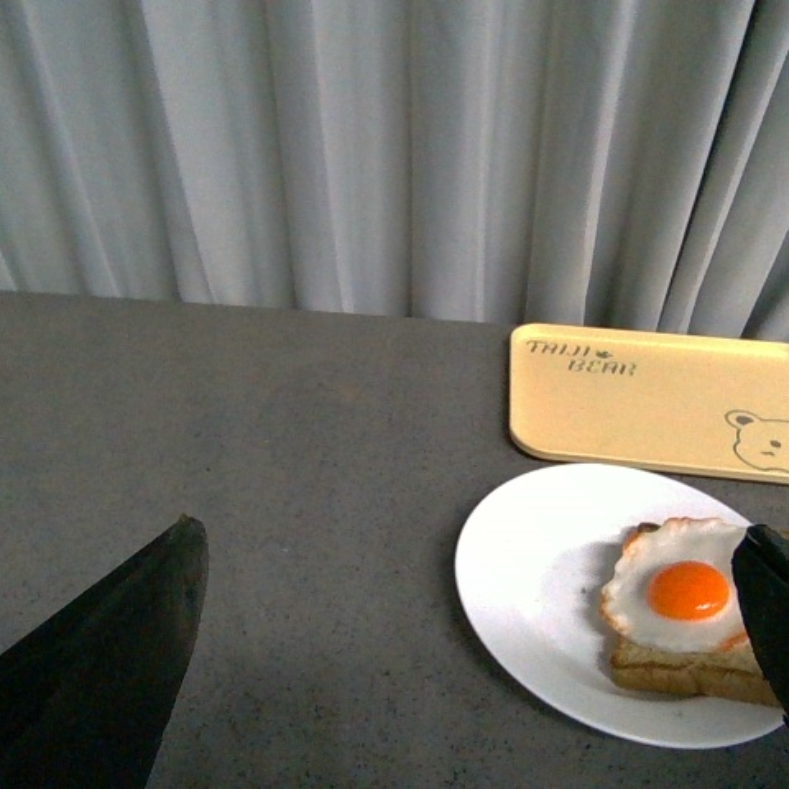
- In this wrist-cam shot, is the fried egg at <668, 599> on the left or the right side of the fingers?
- Right
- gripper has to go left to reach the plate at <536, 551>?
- No
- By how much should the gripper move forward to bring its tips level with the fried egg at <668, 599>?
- 17.5 cm
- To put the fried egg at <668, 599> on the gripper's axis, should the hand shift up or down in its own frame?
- Down
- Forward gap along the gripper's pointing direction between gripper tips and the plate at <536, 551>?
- 24.0 cm
